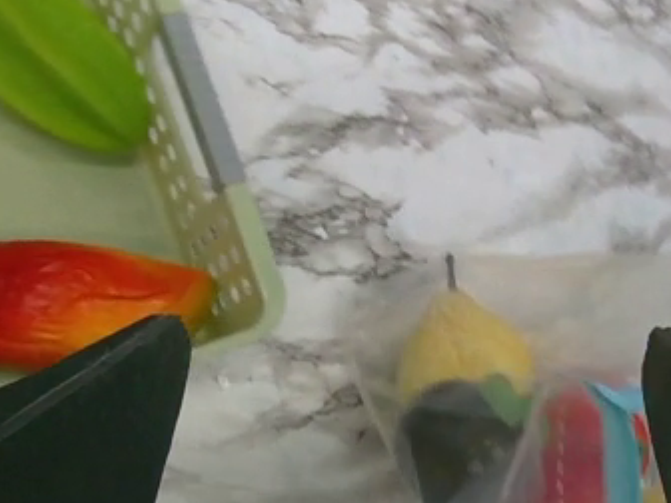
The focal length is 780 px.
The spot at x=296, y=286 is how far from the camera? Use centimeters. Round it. 43 cm
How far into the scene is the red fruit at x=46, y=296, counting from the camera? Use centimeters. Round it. 33 cm
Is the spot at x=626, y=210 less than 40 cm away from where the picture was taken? No
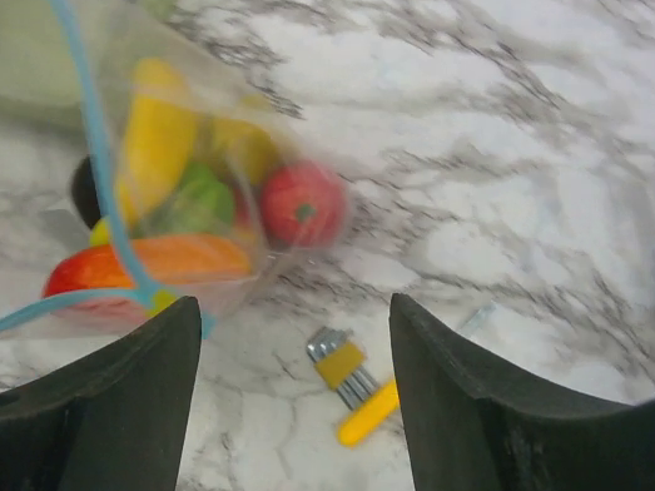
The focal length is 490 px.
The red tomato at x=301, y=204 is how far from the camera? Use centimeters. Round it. 33 cm
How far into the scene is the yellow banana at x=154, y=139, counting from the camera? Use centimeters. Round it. 27 cm
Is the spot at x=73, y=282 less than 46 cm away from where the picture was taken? Yes
